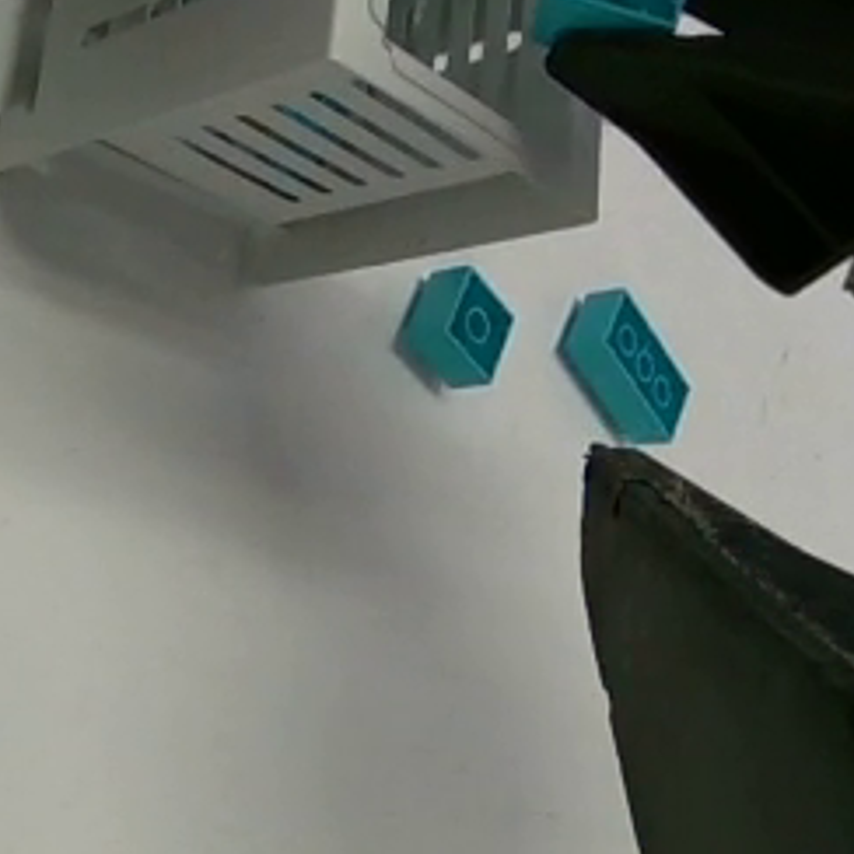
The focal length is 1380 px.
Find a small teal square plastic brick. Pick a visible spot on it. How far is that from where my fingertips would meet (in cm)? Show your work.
Where the fingertips would meet: at (193, 475), depth ≈ 14.9 cm
Small teal square plastic brick: at (614, 358), depth ≈ 56.6 cm
Forward = object depth - fingertip depth = 56.6 - 14.9 = 41.7 cm
Right of the fingertips ≈ 15.8 cm
Down from the fingertips ≈ -0.1 cm
Distance = √(forward² + right² + down²) = √(41.7² + 15.8² + (-0.1)²) = 44.6 cm
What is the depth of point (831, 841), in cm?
8.5
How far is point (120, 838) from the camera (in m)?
0.390
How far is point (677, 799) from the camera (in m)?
0.115
